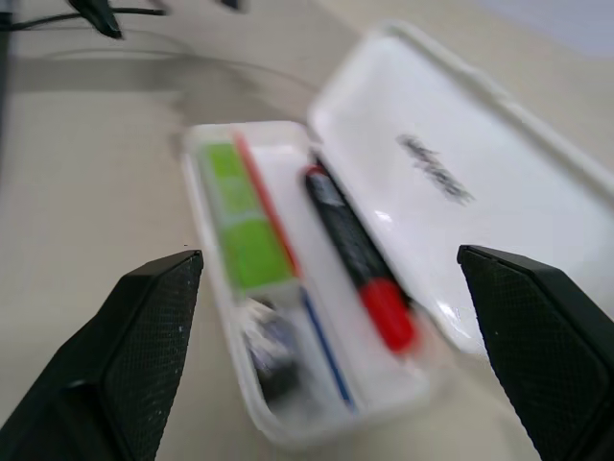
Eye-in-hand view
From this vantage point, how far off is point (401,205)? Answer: Maybe 21.7 centimeters.
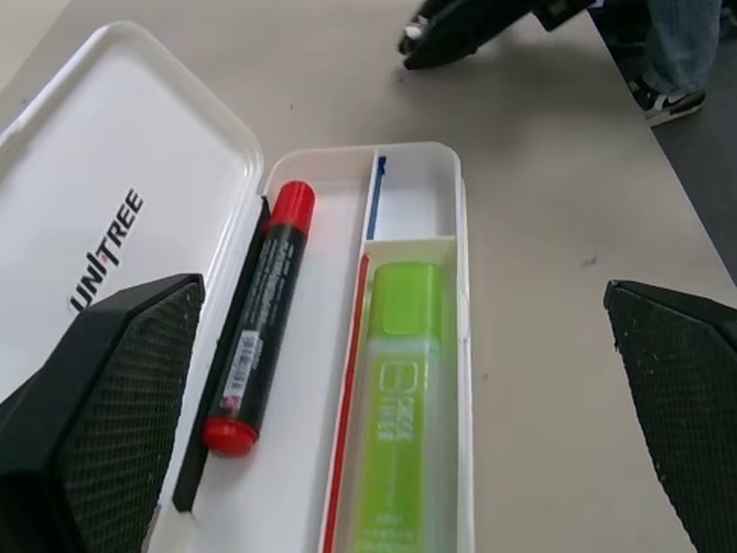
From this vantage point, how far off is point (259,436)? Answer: Maybe 19.2 centimeters.
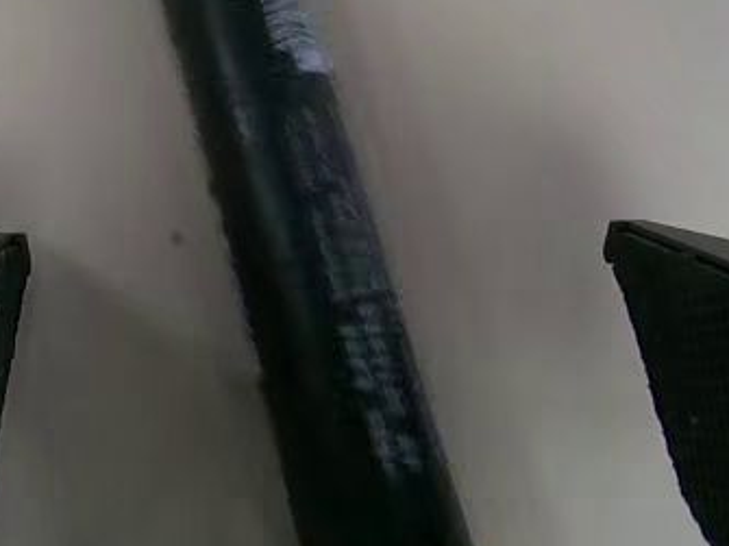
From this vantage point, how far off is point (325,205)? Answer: Maybe 9.5 centimeters.
